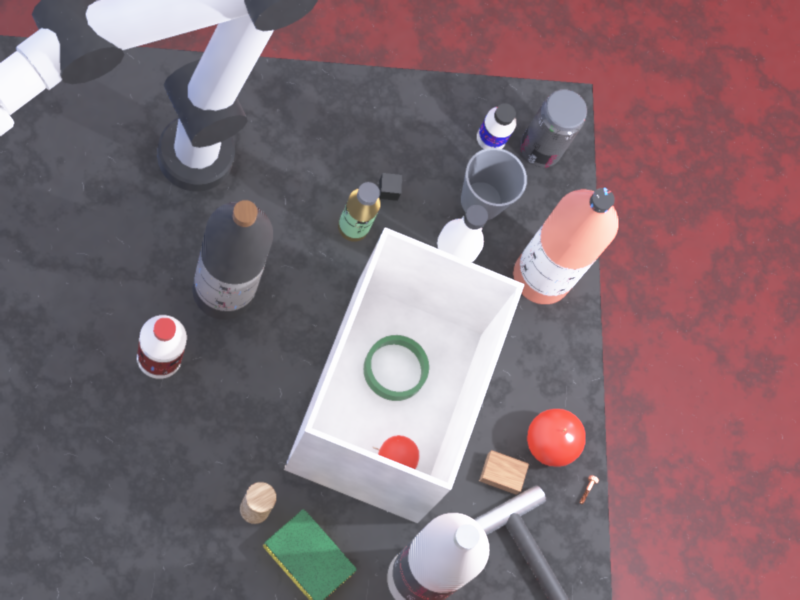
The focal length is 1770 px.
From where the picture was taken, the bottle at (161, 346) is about 2.35 m away.
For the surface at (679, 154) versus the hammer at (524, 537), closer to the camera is the hammer at (524, 537).
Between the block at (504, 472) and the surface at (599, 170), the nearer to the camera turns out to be the block at (504, 472).
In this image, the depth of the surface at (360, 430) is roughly 2.48 m.
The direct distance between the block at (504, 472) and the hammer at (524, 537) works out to 0.10 m.
